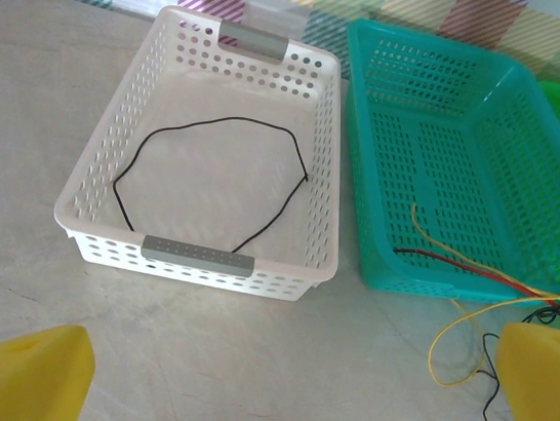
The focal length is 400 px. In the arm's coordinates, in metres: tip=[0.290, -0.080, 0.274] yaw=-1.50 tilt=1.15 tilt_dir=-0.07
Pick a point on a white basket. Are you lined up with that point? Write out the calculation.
White basket: at (102, 167)
Going straight down, the gripper lands: below the image
Offset right in the image ≈ -0.104 m
Offset up in the image ≈ 0.198 m
Image right, in the arm's axes = (cos(yaw), sin(yaw)) = (cos(-1.50), sin(-1.50)) = (0.071, -0.997)
Image up, in the arm's axes = (-sin(yaw), cos(yaw)) = (0.997, 0.071)
Move = offset right * image right + offset up * image up = -0.104 * (0.071, -0.997) + 0.198 * (0.997, 0.071) = (0.190, 0.118) m
New position = tip + move = (0.290, -0.080) + (0.190, 0.118) = (0.480, 0.038) m
Distance to move = sqrt(0.190^2 + 0.118^2) = 0.224 m
Lined up (within 0.02 m)? 0.224 >= 0.02, so no
